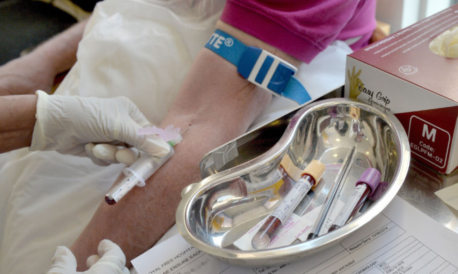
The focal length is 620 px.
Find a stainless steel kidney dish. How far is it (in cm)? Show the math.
Pixel: (302, 145)
Edges: (182, 236), (401, 127)
Apparent size = √((401 - 182)² + (236 - 127)²) = 245 px
Real size ≈ 24.0 cm
Depth = focal length · real size / apparent size = 620 · 24.0 / 245 = 60.7 cm
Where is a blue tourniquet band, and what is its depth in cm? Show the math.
Pixel: (259, 66)
Edges: (211, 38), (310, 98)
Apparent size = √((310 - 211)² + (98 - 38)²) = 116 px
Real size ≈ 13.6 cm
Depth = focal length · real size / apparent size = 620 · 13.6 / 116 = 72.7 cm
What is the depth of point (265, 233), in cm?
57.4
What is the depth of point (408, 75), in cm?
60.2
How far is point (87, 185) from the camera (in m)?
0.760
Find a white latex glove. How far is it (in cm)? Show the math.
Pixel: (90, 125)
Edges: (37, 119), (167, 144)
Apparent size = √((167 - 37)² + (144 - 119)²) = 132 px
Real size ≈ 14.9 cm
Depth = focal length · real size / apparent size = 620 · 14.9 / 132 = 70.0 cm
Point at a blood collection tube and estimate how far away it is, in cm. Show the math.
Pixel: (288, 204)
Edges: (253, 248), (321, 162)
Apparent size = √((321 - 253)² + (248 - 162)²) = 110 px
Real size ≈ 10.4 cm
Depth = focal length · real size / apparent size = 620 · 10.4 / 110 = 58.6 cm
